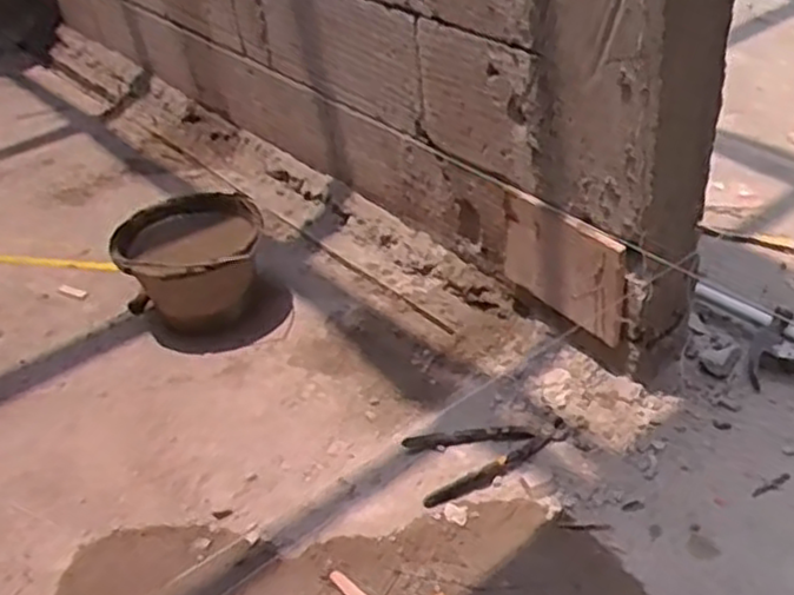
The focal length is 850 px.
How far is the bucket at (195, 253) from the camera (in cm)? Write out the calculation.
Endpoints: (108, 253), (256, 253)
Physical size ≈ 25.4 cm
Size in pixels = 256 - 108 = 148 px
Distance from the camera = focal length · physical size / size in pixels = 850 · 25.4 / 148 = 145.9 cm
